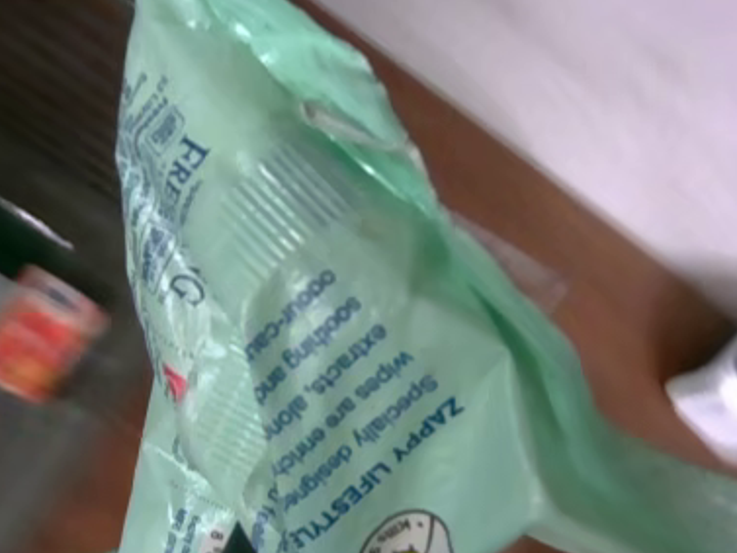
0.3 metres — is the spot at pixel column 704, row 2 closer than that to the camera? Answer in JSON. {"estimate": false}
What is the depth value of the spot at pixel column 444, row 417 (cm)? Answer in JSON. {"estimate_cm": 7.0}
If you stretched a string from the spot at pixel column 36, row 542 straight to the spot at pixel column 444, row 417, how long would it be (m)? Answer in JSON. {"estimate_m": 0.450}
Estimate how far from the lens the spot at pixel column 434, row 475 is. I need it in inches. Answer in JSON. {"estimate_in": 2.7}
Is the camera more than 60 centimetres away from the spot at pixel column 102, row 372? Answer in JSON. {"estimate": false}
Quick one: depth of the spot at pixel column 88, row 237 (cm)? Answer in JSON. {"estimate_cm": 45.1}
